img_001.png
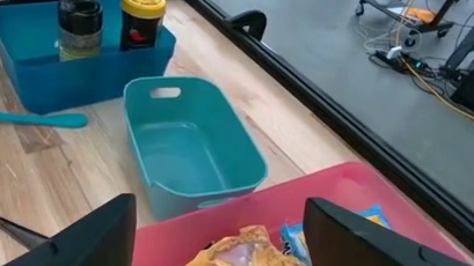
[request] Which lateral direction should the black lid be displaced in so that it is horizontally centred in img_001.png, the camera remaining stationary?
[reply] Right.
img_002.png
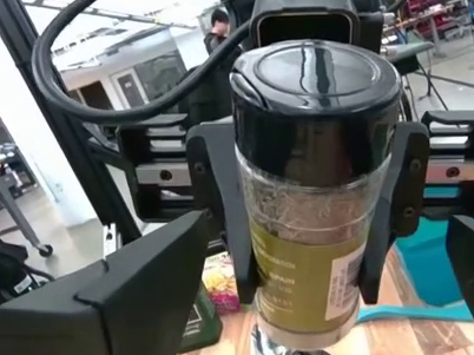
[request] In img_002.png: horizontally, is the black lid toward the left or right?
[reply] Right.
